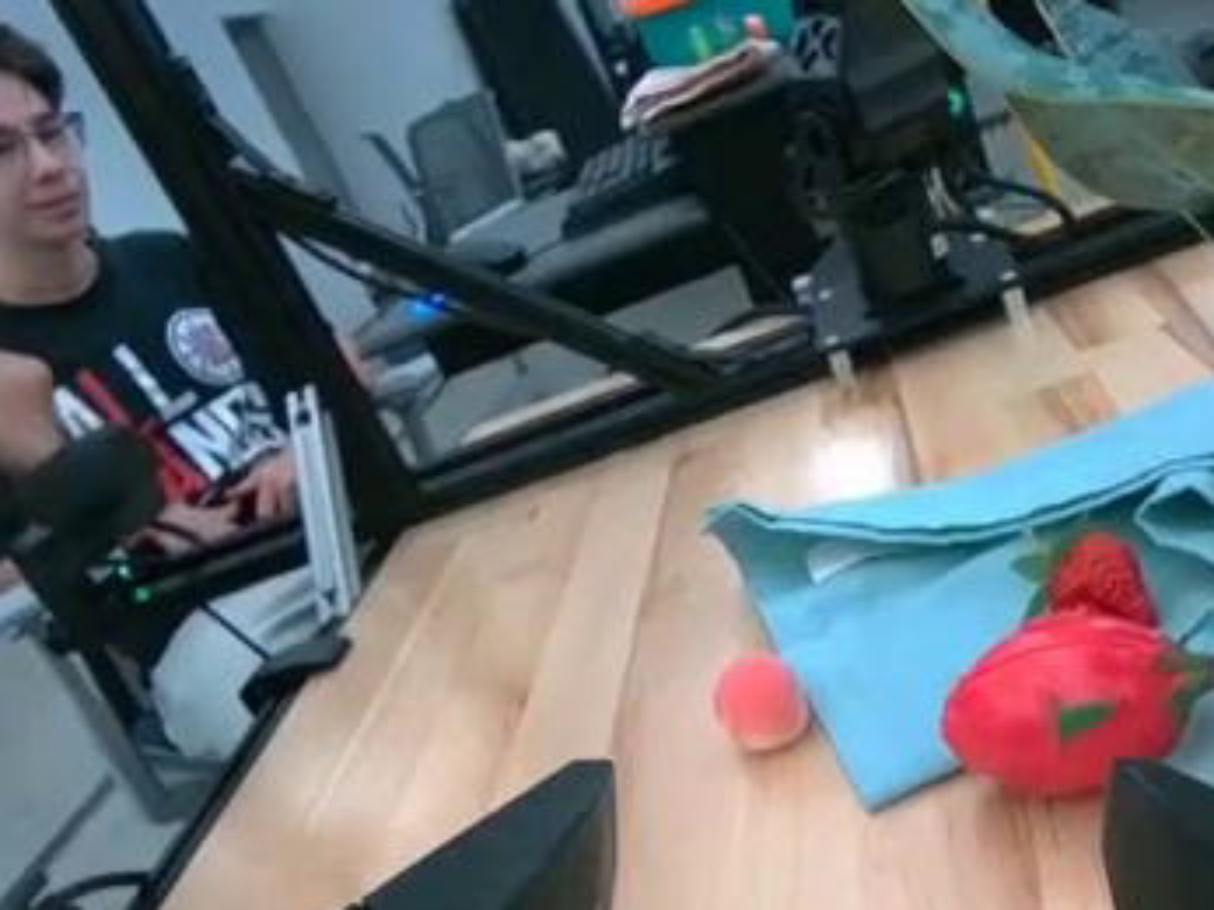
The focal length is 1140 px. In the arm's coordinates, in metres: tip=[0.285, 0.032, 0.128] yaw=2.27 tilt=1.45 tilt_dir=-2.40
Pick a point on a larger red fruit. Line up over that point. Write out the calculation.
Larger red fruit: at (1079, 694)
Where the gripper would land: below the image
Offset right in the image ≈ 0.035 m
Offset up in the image ≈ 0.160 m
Image right, in the arm's axes = (cos(yaw), sin(yaw)) = (cos(2.27), sin(2.27)) = (-0.644, 0.765)
Image up, in the arm's axes = (-sin(yaw), cos(yaw)) = (-0.765, -0.644)
Move = offset right · image right + offset up · image up = 0.035 · (-0.644, 0.765) + 0.160 · (-0.765, -0.644) = (-0.145, -0.076) m
Goal = tip + move = (0.285, 0.032) + (-0.145, -0.076) = (0.140, -0.044) m
Distance to move = √((-0.145)² + (-0.076)²) = 0.164 m
Lined up before the move (within 0.02 m)? 0.164 ≥ 0.02, so no
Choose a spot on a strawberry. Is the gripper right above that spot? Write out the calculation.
Strawberry: at (1086, 579)
Where the gripper would land: below the image
Offset right in the image ≈ 0.055 m
Offset up in the image ≈ 0.248 m
Image right, in the arm's axes = (cos(yaw), sin(yaw)) = (cos(2.27), sin(2.27)) = (-0.644, 0.765)
Image up, in the arm's axes = (-sin(yaw), cos(yaw)) = (-0.765, -0.644)
Move = offset right · image right + offset up · image up = 0.055 · (-0.644, 0.765) + 0.248 · (-0.765, -0.644) = (-0.225, -0.118) m
Goal = tip + move = (0.285, 0.032) + (-0.225, -0.118) = (0.060, -0.086) m
Distance to move = √((-0.225)² + (-0.118)²) = 0.254 m
Lined up (within 0.02 m)? 0.254 ≥ 0.02, so no
